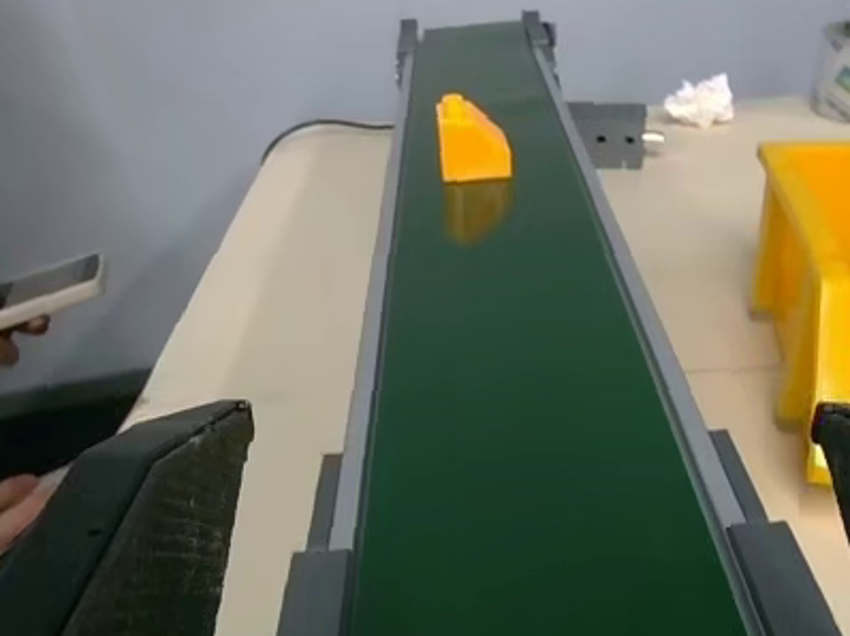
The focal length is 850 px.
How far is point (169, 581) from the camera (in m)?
0.077
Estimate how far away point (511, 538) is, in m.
0.175
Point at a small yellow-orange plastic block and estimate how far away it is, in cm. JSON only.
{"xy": [473, 148], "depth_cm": 36.8}
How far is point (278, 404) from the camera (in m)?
0.378
